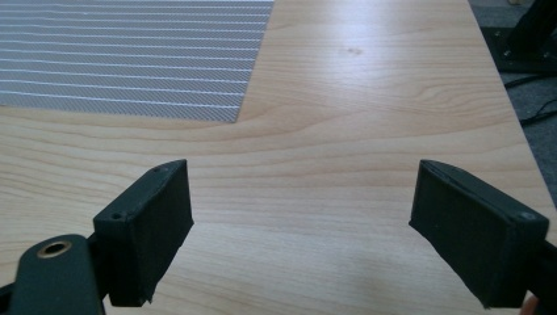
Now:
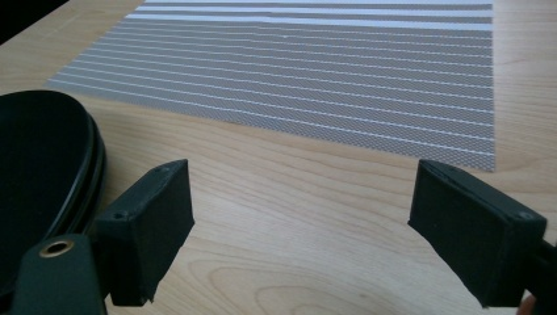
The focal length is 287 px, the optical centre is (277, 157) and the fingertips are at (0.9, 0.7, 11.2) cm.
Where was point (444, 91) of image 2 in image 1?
[217, 55]
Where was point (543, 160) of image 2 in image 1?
[277, 107]
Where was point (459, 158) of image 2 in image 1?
[209, 113]
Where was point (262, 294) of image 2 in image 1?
out of view
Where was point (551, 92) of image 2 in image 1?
[300, 50]
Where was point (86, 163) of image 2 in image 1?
out of view
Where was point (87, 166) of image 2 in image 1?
out of view
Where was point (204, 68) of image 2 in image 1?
out of view
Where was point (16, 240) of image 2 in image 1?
out of view
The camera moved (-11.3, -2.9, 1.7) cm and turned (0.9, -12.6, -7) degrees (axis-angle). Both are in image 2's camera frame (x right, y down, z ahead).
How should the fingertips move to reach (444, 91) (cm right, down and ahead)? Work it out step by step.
Same point in image 1: (217, 55)
Lens distortion: small
Corrected for the turn = (217, 55) rotated by (-0.9, 12.6, 7) degrees = (293, 59)
Disparity in x = 293 - 444 = -151 px
Pixels from centre = 293 - 277 = 16 px
Depth = (focal length * move right - pixels from centre * move ahead) / disparity = (287 * (-11.3) - 16 * 1.7) / (-151) = (-3243.1 - 27.2) / (-151) = -3270.3 / (-151) = 21.7 cm
Right of the camera = (x - centre x) * depth / focal length = (444 - 277) * 21.7 / 287 = 12.6 cm
Down from the camera = (y - centre y) * depth / focal length = (91 - 157) * 21.7 / 287 = -5.0 cm
From the fingertips = (right, down, depth) - fingertips = (12.6, -5.0, 21.7) - (0.9, 0.7, 11.2) = (11.7, -5.7, 10.5) cm
If I closed now, would that point be between the fingertips? no
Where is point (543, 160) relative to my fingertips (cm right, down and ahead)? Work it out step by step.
Same point in image 1: (277, 107)
Lens distortion: small
Corrected for the turn = (277, 107) rotated by (-0.9, 12.6, 7) degrees = (347, 115)
Disparity in x = 347 - 543 = -196 px
Pixels from centre = 347 - 277 = 70 px
Depth = (focal length * move right - pixels from centre * move ahead) / disparity = (287 * (-11.3) - 70 * 1.7) / (-196) = (-3243.1 - 119) / (-196) = -3362.1 / (-196) = 17.2 cm
Right of the camera ~ 16.1 cm
Down from the camera ~ 0.2 cm
From the fingertips = (right, down, depth) - fingertips = (16.1, 0.2, 17.2) - (0.9, 0.7, 11.2) = (15.2, -0.5, 6.0) cm
If I closed now, would that point be between the fingertips? no
